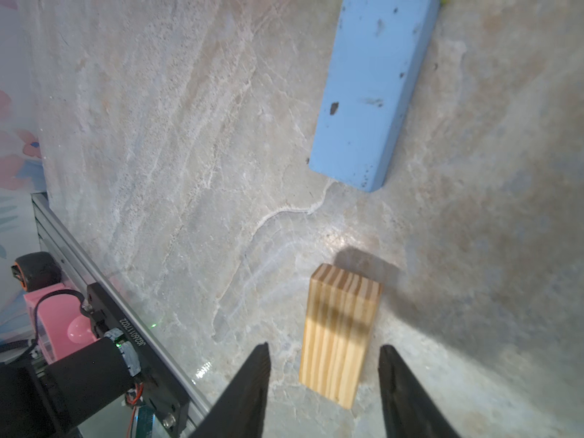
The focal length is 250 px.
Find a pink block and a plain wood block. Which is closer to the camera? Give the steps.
Pink block: at (67, 335), depth ≈ 29.5 cm
Plain wood block: at (345, 295), depth ≈ 10.2 cm
Depths: 10.2 < 29.5
Answer: plain wood block
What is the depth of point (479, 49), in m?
0.079
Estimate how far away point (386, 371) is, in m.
0.083
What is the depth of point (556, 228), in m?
0.079
